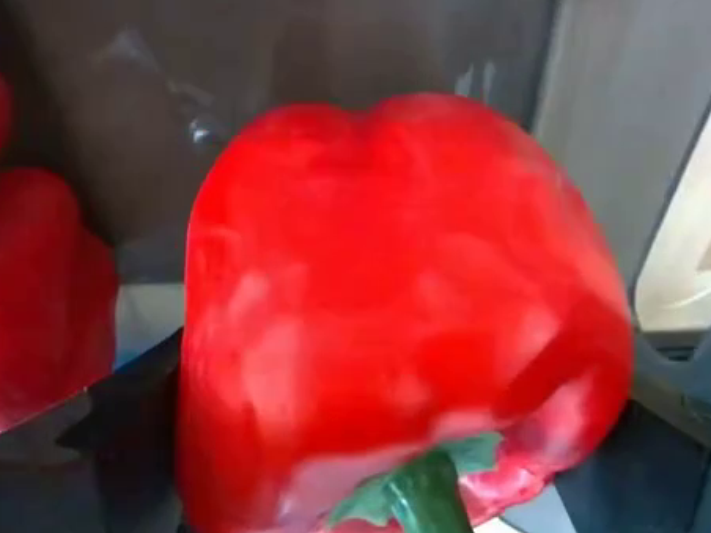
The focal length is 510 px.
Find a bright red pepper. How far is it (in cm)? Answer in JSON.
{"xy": [395, 318], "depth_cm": 6.2}
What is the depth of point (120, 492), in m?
0.066
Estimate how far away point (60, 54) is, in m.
0.122
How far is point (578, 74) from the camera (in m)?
0.127
